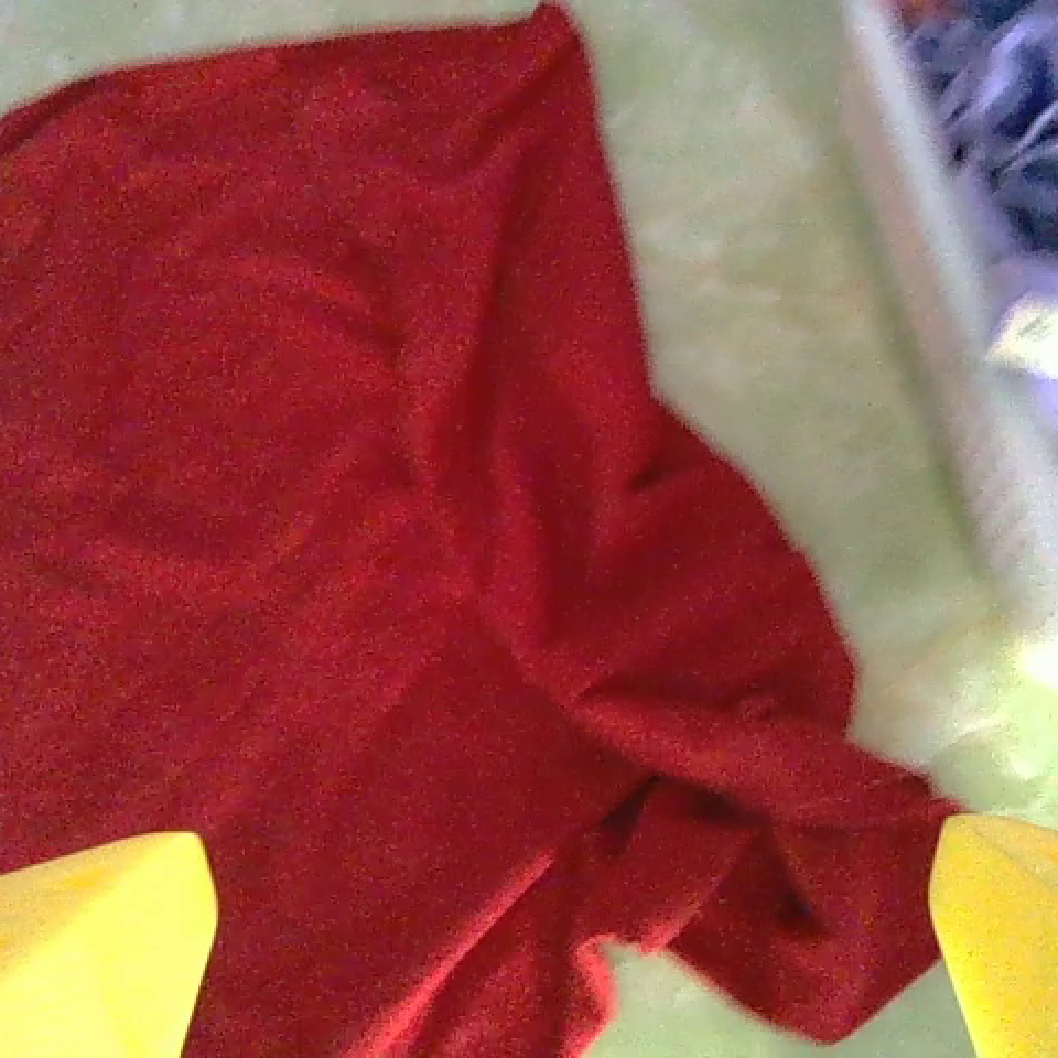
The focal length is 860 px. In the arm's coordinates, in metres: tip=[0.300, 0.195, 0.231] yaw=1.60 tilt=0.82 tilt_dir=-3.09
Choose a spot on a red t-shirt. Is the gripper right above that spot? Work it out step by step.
Red t-shirt: at (287, 488)
Spot straight below the gripper: (591, 874)
Error right in the image ≈ -0.117 m
Error up in the image ≈ 0.145 m
Image right, in the arm's axes = (cos(yaw), sin(yaw)) = (cos(1.60), sin(1.60)) = (-0.029, 1.000)
Image up, in the arm's axes = (-sin(yaw), cos(yaw)) = (-1.000, -0.029)
Move = error right · image right + error up · image up = -0.117 · (-0.029, 1.000) + 0.145 · (-1.000, -0.029) = (-0.142, -0.121) m
New position = tip + move = (0.300, 0.195) + (-0.142, -0.121) = (0.158, 0.074) m
Distance to move = √((-0.142)² + (-0.121)²) = 0.187 m
Lined up (within 0.02 m)? 0.187 ≥ 0.02, so no
